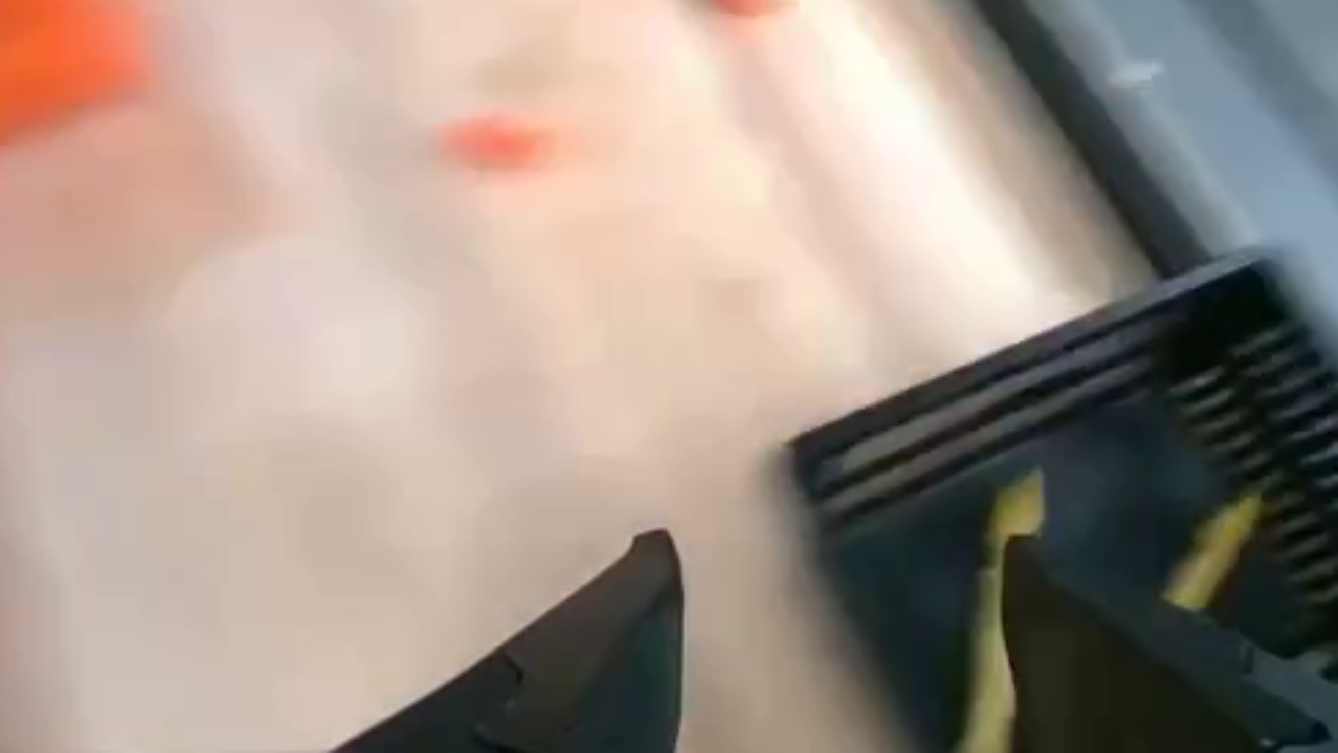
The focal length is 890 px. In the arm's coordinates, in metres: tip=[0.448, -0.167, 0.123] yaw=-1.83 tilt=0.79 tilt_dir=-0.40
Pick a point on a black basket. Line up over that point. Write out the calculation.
Black basket: at (1174, 408)
Going straight down, the gripper lands at: (742, 697)
Gap right in the image ~ 0.131 m
Gap up in the image ~ 0.087 m
Image right, in the arm's axes = (cos(yaw), sin(yaw)) = (cos(-1.83), sin(-1.83)) = (-0.256, -0.967)
Image up, in the arm's axes = (-sin(yaw), cos(yaw)) = (0.967, -0.256)
Move = gap right * image right + gap up * image up = 0.131 * (-0.256, -0.967) + 0.087 * (0.967, -0.256) = (0.051, -0.149) m
Goal = tip + move = (0.448, -0.167) + (0.051, -0.149) = (0.499, -0.316) m
Length of the move = sqrt(0.051**2 + (-0.149)**2) = 0.157 m
Lined up before moving (within 0.02 m)? 0.157 >= 0.02, so no
